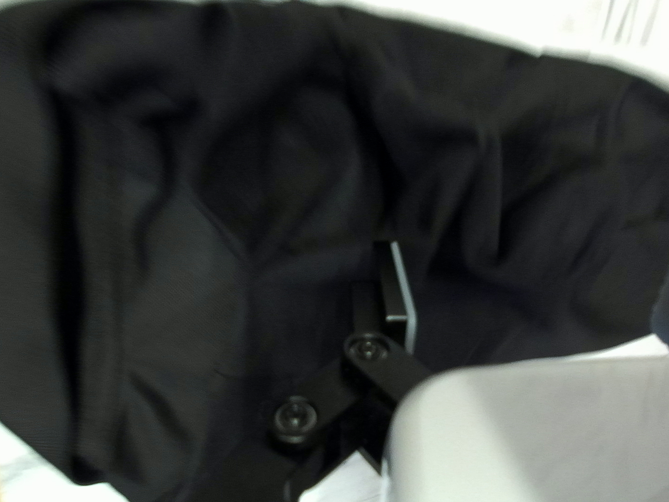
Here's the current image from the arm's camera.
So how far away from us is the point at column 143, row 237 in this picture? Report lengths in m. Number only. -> 0.195
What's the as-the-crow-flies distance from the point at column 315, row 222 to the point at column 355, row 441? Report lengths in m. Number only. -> 0.108
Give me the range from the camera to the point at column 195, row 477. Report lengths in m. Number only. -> 0.199
